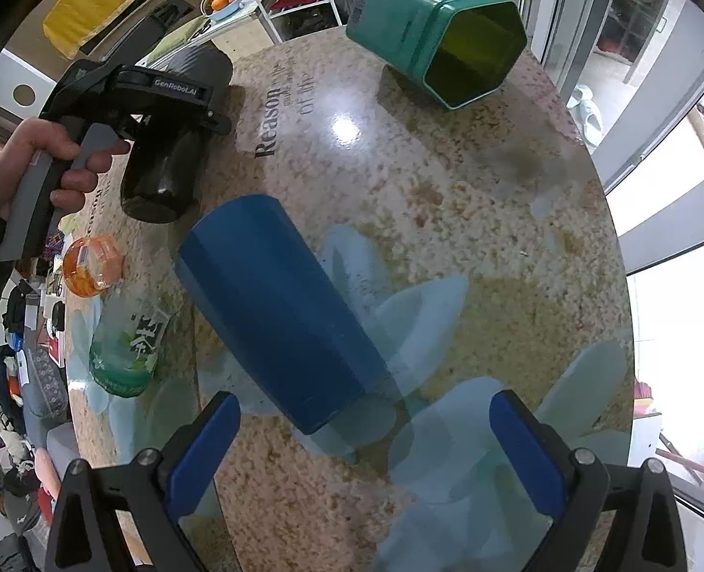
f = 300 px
Input: closest to cam between the dark blue cup at (276, 311) and the green-labelled bottle at (130, 345)?
Output: The dark blue cup is closer to the camera.
Input: Which of pixel (342, 102) and pixel (265, 330) is at the greater distance from the camera?
Output: Pixel (342, 102) is the farther one.
Input: Can you tell me which is farther away, pixel (315, 182) or pixel (581, 308)?
Output: Pixel (315, 182) sits farther back.
Input: What distance separates pixel (411, 246) from the camera? A rough figure will do.
Output: That's 18 centimetres.
Input: Of pixel (441, 518) and pixel (176, 198), which sits deeper in the scene?
Output: Probably pixel (176, 198).
Input: How far do you reckon pixel (176, 198) is from pixel (581, 308)? A rough figure will do.
Output: About 31 centimetres.
Input: need distance the green-labelled bottle at (130, 345) to the dark blue cup at (276, 311)
A rough figure will do.
Output: The distance is about 14 centimetres.
